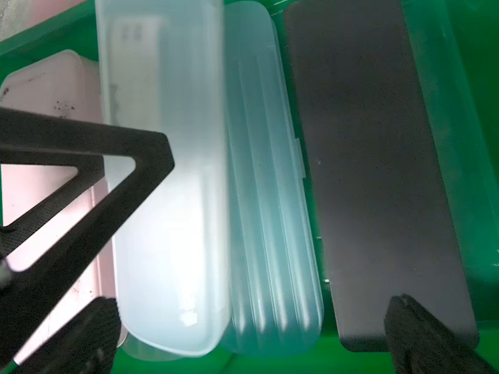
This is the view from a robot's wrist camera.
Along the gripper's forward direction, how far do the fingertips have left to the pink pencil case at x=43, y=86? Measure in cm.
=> The forward distance from the fingertips along the gripper's pointing direction to the pink pencil case at x=43, y=86 is 14.4 centimeters.
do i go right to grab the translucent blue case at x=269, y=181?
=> Yes
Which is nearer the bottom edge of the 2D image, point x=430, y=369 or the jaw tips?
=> Point x=430, y=369 is nearer the bottom of the 2D image than the jaw tips.
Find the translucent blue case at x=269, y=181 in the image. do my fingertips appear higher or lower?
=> The fingertips are lower in the image.
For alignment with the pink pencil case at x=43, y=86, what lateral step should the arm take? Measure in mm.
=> The side offset from the fingertips to the pink pencil case at x=43, y=86 works out to 145 millimeters to the left.
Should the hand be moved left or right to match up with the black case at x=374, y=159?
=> For alignment with the black case at x=374, y=159, the direction of travel is right.
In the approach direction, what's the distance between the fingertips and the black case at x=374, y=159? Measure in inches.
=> The approach-axis offset between the TCP and the black case at x=374, y=159 is 3.1 inches.
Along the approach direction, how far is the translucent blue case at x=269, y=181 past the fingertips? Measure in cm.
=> The fingertips would draw level with the translucent blue case at x=269, y=181 after a forward move of 9.6 centimeters.
